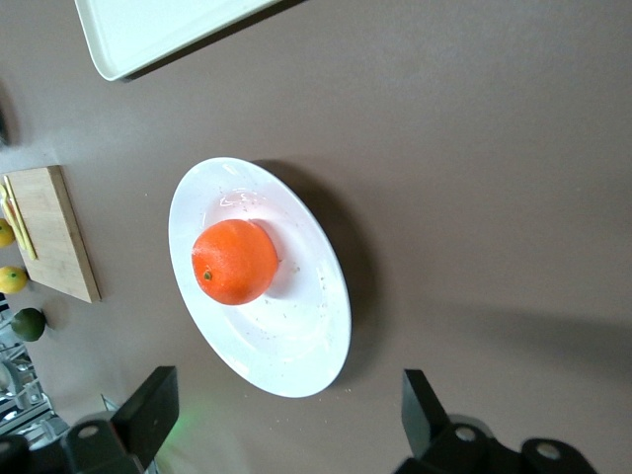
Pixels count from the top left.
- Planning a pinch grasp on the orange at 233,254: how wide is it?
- roughly 7.1 centimeters
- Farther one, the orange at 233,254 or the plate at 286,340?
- The plate is farther.
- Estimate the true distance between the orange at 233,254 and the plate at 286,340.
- Estimated: 11.2 centimeters.
